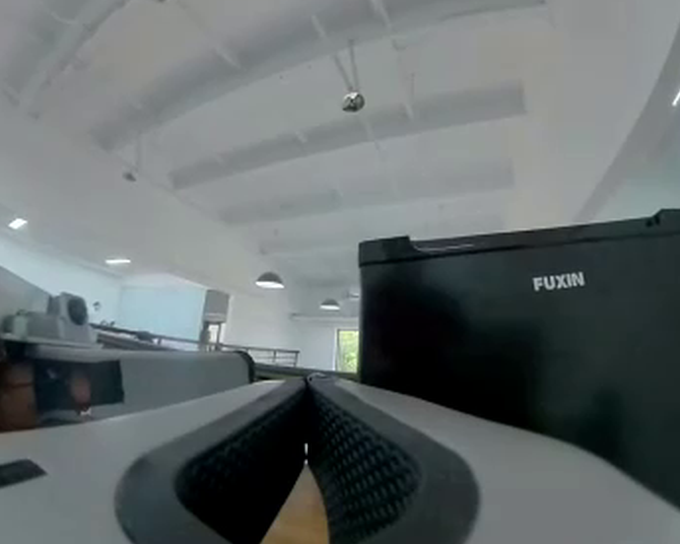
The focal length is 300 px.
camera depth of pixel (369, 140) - 3.587 m
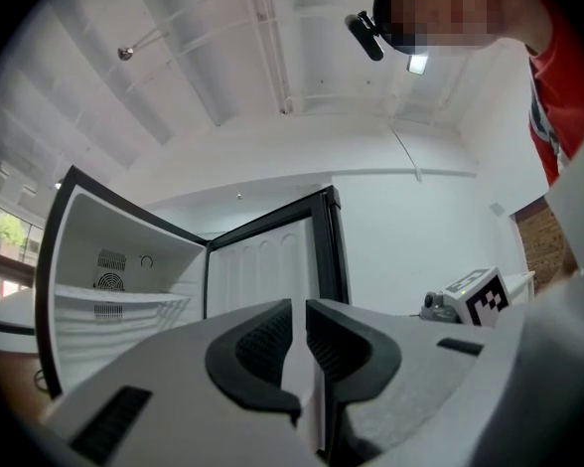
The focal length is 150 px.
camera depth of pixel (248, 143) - 1.867 m
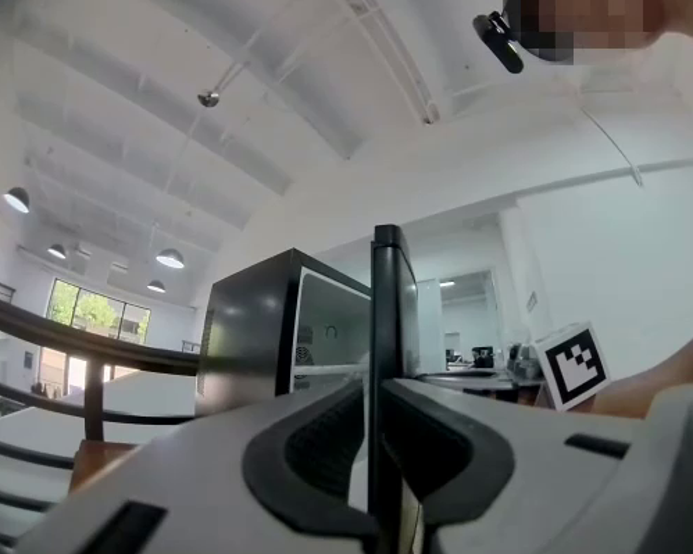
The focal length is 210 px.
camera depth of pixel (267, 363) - 0.274 m
